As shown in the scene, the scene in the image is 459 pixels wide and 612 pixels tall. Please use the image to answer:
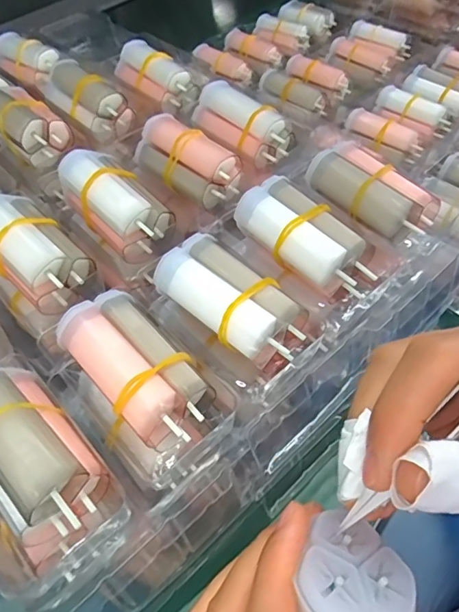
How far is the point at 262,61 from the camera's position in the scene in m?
0.484

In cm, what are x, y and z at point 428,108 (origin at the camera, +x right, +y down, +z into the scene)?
(17.1, -17.0, 40.2)

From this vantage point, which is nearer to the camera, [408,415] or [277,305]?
[408,415]

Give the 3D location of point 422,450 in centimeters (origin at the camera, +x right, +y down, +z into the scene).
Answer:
(5.2, 3.9, 12.6)

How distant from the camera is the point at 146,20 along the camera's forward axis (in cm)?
148.4

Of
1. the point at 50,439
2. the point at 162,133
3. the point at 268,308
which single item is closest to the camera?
the point at 50,439

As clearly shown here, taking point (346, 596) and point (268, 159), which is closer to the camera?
point (346, 596)

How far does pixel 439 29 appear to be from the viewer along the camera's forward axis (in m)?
0.515

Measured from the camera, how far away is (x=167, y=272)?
21.2cm

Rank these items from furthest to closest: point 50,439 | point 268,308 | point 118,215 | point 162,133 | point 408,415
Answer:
point 162,133
point 118,215
point 268,308
point 50,439
point 408,415

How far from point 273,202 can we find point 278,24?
38.1 centimetres

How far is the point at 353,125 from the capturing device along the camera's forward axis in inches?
15.68

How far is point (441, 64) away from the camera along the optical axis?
1.504 ft

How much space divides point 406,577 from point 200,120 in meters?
0.273

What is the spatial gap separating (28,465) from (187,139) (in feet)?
0.614

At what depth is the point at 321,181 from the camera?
0.254 m

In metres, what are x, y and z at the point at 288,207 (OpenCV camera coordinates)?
(0.029, -0.048, 0.229)

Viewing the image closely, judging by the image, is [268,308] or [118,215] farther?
[118,215]

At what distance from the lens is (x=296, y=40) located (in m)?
0.503

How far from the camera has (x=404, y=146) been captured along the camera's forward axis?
38.0 centimetres

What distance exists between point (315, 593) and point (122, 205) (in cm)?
18.6

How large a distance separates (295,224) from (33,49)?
0.898 ft

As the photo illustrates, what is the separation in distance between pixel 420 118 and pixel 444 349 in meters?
0.338
